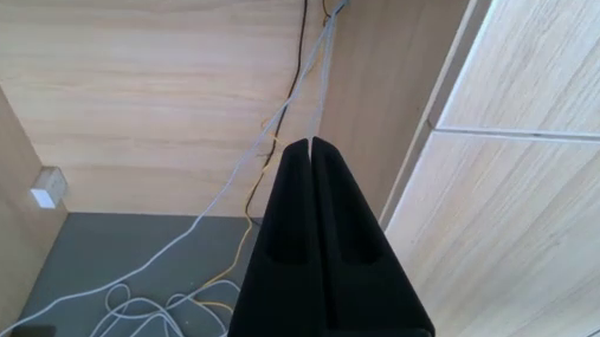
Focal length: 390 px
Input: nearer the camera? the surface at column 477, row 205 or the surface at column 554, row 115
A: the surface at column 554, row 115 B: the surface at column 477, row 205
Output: A
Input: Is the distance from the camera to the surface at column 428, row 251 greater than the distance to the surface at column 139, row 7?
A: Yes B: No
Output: B
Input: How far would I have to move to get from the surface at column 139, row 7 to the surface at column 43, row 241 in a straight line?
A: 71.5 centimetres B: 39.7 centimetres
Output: A
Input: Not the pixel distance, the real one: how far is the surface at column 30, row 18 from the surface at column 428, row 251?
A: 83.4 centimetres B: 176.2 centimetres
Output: A
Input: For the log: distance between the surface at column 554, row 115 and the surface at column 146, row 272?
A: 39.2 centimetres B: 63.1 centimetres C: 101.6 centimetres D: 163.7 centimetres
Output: C
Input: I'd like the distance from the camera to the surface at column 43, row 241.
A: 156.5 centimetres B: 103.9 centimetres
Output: B
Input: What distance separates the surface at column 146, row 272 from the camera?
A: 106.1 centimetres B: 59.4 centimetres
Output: A
